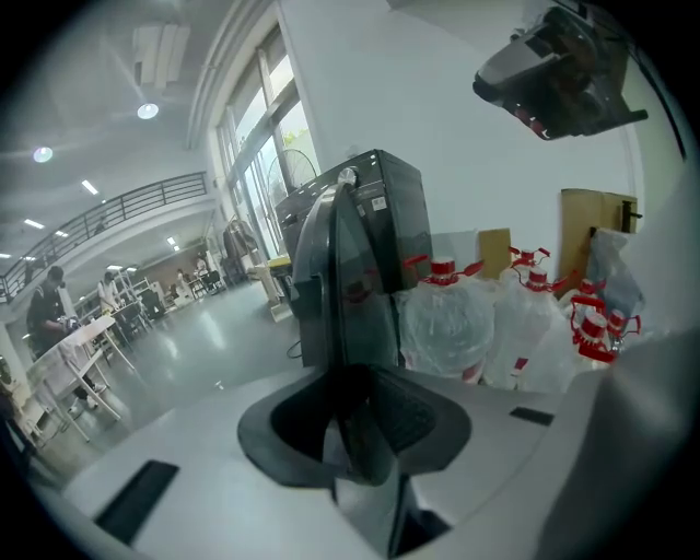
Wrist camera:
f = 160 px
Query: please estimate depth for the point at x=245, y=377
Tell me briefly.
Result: About 2.8 feet from the camera.
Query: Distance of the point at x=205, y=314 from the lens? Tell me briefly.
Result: Looks like 7.3 feet.
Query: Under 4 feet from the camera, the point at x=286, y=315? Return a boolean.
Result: False
